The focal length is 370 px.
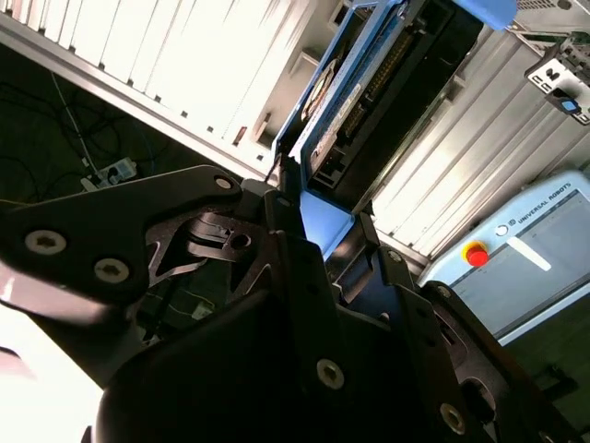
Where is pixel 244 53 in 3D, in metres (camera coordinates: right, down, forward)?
(-0.062, -0.210, 0.461)

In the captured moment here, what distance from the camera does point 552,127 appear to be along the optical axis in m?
0.492

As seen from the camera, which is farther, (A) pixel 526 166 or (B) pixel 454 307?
(A) pixel 526 166

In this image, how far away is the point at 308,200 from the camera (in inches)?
5.30

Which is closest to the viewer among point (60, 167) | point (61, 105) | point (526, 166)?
point (526, 166)

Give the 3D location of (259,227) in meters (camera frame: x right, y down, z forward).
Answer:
(-0.010, 0.002, 0.111)

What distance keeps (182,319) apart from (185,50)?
59.70 inches

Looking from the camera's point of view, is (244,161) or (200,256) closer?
(200,256)

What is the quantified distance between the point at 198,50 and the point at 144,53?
0.071m

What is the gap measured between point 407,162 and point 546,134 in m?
0.189

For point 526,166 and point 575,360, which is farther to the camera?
point 575,360

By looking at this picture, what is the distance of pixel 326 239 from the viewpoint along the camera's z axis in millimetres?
144

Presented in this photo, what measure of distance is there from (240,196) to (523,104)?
0.508 meters

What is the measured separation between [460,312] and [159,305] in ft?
5.545

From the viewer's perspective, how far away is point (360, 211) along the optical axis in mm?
144

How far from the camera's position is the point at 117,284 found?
66 millimetres

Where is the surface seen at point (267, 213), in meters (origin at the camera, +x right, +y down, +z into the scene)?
(-0.008, -0.002, 0.109)

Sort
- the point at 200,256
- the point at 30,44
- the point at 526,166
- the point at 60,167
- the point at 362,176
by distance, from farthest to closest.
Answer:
the point at 60,167, the point at 526,166, the point at 30,44, the point at 362,176, the point at 200,256

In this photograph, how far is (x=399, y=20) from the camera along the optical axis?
0.401 feet

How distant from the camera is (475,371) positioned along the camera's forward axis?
0.102m

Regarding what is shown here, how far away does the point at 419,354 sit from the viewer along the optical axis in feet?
0.268

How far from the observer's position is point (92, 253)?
0.068 meters

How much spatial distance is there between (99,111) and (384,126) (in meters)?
1.425
